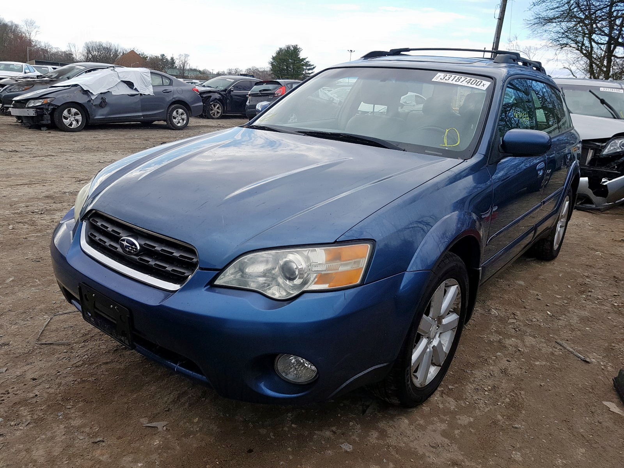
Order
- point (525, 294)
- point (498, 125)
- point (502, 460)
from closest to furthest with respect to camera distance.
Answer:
1. point (502, 460)
2. point (498, 125)
3. point (525, 294)

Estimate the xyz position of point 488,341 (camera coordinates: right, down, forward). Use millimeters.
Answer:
(1105, 675, 3121)

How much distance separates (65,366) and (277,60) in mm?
73167

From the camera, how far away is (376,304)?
1.83 metres

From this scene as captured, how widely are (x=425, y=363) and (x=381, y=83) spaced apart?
71.6 inches

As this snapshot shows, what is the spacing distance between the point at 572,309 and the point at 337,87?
93.4 inches

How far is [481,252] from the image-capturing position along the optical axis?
2576 mm

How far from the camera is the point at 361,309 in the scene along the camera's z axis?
179 cm

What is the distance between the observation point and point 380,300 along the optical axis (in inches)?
72.6

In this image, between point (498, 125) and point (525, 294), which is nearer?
point (498, 125)

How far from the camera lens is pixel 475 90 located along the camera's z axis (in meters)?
2.95

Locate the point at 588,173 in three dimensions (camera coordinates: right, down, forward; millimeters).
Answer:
(3686, -809, 6648)

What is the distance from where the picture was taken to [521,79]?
3385 millimetres

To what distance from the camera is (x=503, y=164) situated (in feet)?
9.18

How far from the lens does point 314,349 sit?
5.68 feet

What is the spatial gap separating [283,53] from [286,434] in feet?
242

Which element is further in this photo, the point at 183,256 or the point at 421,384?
the point at 421,384

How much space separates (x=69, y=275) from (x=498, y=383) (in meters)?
2.21

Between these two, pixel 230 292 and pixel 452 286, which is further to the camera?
pixel 452 286

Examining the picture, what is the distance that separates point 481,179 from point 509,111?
74 cm

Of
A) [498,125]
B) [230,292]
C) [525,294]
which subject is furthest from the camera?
[525,294]

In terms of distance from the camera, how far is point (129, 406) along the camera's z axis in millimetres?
2268

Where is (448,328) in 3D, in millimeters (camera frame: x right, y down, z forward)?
(669, 465, 2439)
